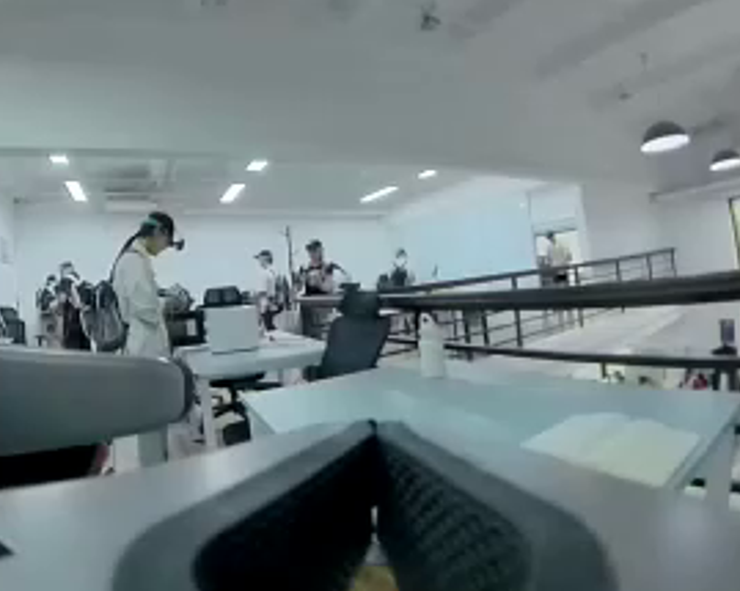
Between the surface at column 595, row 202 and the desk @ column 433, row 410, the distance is 5.16 metres.
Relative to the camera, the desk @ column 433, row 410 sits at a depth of 1.08 metres.
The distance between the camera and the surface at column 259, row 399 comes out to 1.32 metres.
